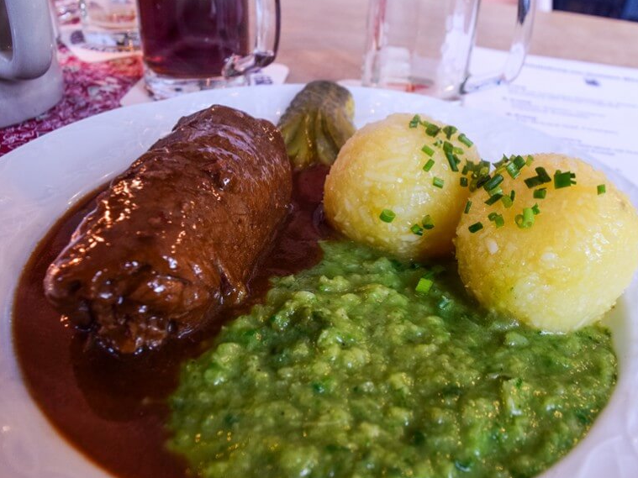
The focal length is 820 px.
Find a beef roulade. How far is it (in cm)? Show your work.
Pixel: (176, 232)
Opposite edges: (85, 328), (275, 128)
Span in pixels = sqrt((275 - 85)^2 + (328 - 128)^2) = 276 px
Real span: about 9.5 cm
Depth = focal length * real span / span in pixels = 820 * 9.5 / 276 = 28.2 cm
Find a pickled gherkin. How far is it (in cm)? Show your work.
Pixel: (317, 123)
Opposite edges: (294, 170), (336, 83)
Span in pixels = sqrt((336 - 294)^2 + (170 - 83)^2) = 97 px
Real span: about 4.8 cm
Depth = focal length * real span / span in pixels = 820 * 4.8 / 97 = 40.6 cm
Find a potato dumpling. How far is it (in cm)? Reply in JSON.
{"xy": [551, 246], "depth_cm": 29.2}
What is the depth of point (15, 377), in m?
0.257
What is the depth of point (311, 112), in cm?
40.0
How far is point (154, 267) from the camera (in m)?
0.263
